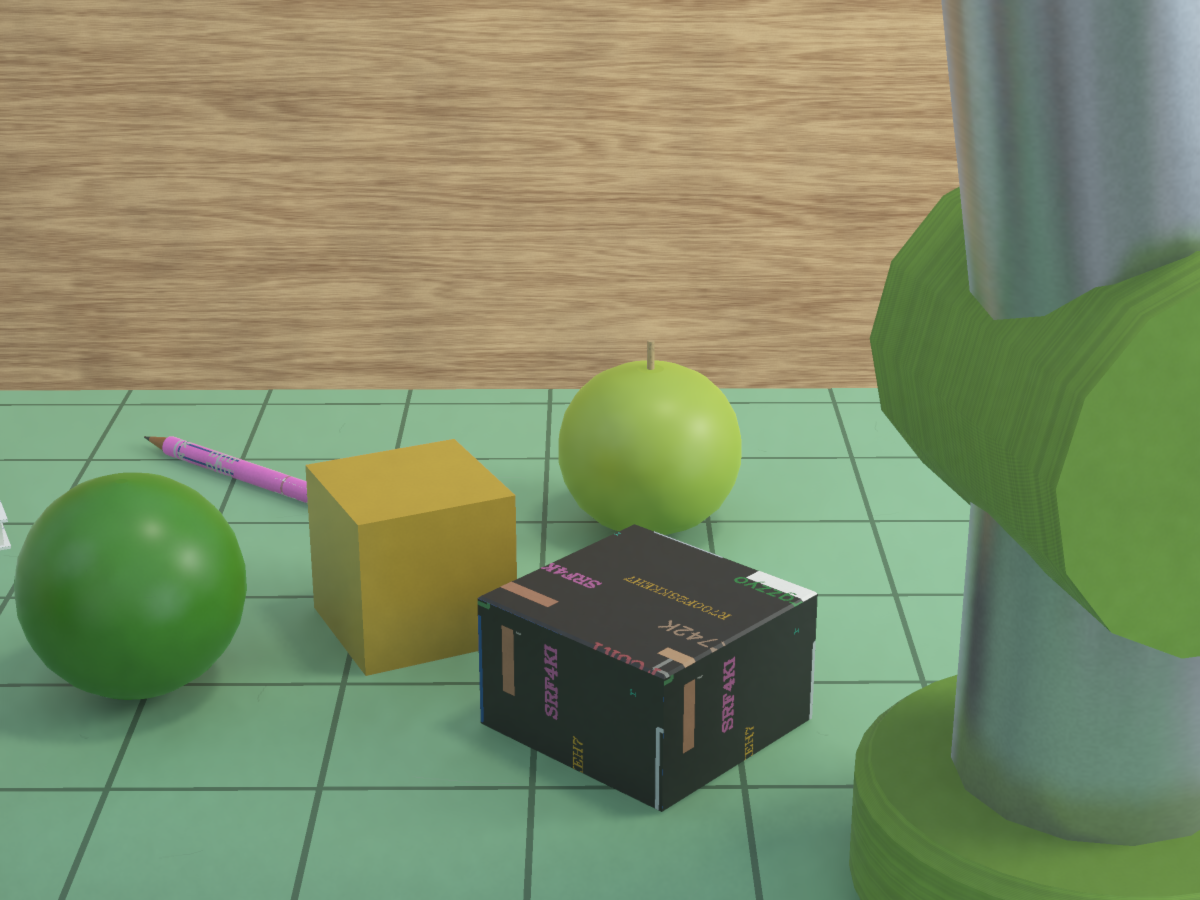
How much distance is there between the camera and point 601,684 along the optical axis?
1.762 feet

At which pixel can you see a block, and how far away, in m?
(407,551), 0.597 m

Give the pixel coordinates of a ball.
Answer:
(130, 585)

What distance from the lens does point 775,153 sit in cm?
110.0

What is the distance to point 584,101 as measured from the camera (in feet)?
3.571

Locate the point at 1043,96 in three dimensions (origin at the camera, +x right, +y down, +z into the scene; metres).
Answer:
(0.088, -0.070, 0.396)

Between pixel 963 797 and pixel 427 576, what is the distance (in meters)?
0.192

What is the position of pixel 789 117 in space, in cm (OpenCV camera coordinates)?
(10.4, -18.2, 109.2)

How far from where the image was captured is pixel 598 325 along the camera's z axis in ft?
3.733

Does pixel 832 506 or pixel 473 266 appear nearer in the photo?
pixel 832 506

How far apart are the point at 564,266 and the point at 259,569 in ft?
1.582

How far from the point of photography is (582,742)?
21.63 inches

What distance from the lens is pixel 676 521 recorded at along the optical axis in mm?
678

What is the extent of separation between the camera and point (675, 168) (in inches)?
43.43

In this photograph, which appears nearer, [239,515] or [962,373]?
[962,373]

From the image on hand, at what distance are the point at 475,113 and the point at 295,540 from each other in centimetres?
45.2

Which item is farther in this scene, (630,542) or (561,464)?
(561,464)

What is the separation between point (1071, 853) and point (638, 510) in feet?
0.806

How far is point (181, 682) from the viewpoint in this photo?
0.579 metres
